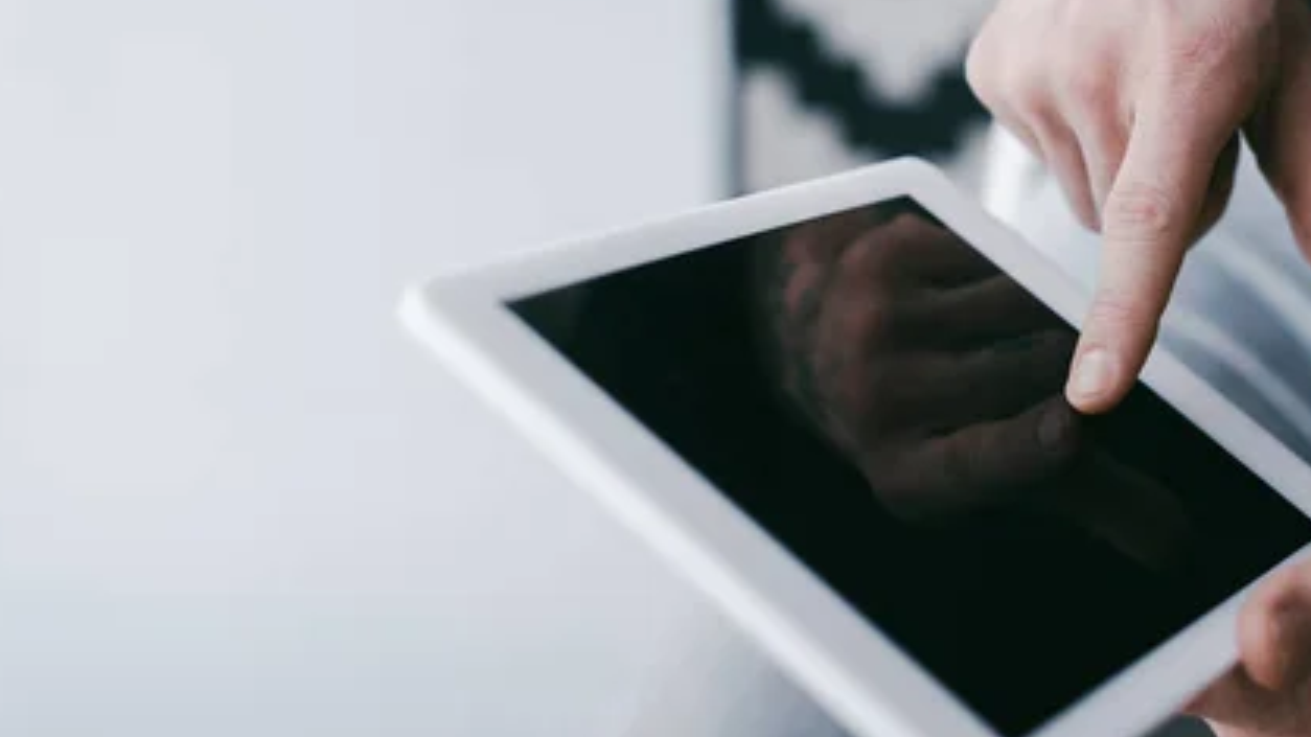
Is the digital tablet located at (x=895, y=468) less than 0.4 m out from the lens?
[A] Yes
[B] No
[B] No
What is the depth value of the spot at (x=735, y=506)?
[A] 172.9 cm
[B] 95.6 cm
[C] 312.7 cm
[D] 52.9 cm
[D] 52.9 cm
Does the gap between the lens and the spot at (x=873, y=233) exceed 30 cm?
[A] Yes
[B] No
[A] Yes
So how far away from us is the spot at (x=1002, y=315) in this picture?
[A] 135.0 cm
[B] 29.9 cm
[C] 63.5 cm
[C] 63.5 cm
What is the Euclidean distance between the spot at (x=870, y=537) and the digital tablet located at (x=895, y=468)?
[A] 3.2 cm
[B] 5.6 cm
[A] 3.2 cm
